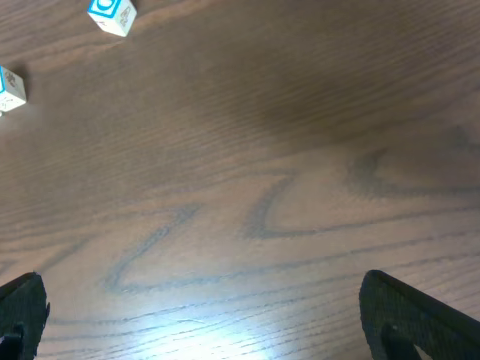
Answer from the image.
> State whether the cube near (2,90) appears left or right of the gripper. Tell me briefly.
Left, I think.
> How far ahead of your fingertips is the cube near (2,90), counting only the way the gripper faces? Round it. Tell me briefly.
24cm in the pointing direction.
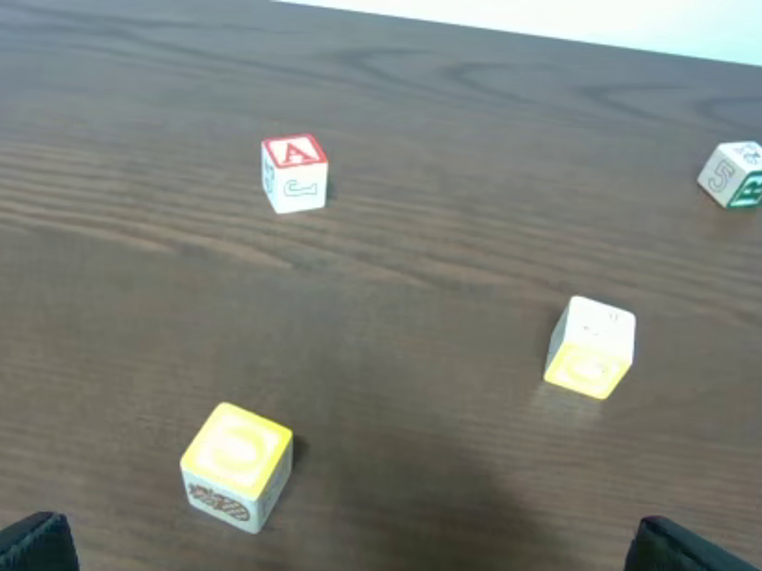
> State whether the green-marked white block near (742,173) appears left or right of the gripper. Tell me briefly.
Right, I think.
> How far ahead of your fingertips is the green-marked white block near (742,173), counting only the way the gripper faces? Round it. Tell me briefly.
30cm in the pointing direction.
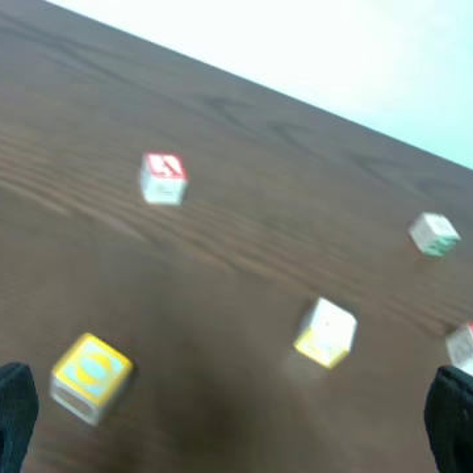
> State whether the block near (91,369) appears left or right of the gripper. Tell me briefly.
Left, I think.
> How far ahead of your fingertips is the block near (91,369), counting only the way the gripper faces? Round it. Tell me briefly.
10cm in the pointing direction.
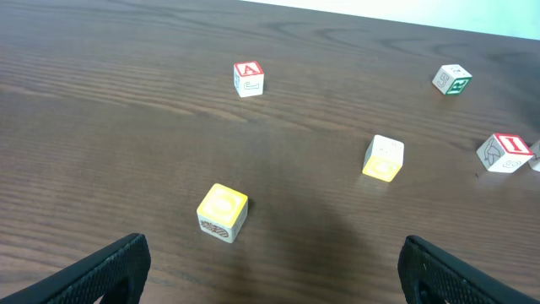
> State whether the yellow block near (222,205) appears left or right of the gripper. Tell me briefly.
Left, I think.
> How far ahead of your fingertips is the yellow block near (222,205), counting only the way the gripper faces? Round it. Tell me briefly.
10cm in the pointing direction.
